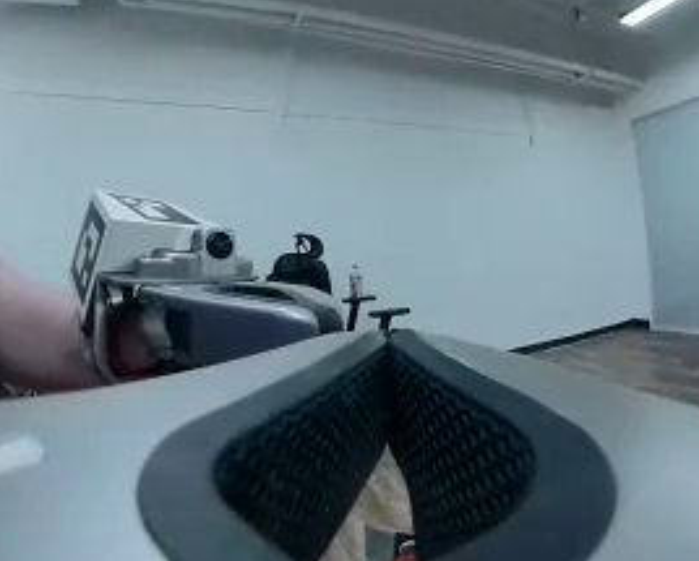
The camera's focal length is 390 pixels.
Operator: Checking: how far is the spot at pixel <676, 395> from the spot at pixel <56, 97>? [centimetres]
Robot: About 484.0 centimetres
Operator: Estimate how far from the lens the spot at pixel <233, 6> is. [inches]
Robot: About 88.5 inches
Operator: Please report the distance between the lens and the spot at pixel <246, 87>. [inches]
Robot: About 110.0 inches
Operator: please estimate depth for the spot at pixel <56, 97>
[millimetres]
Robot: About 2515 millimetres
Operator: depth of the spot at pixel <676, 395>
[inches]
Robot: About 83.3 inches
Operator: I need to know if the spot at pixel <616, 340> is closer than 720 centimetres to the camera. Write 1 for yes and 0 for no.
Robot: 1
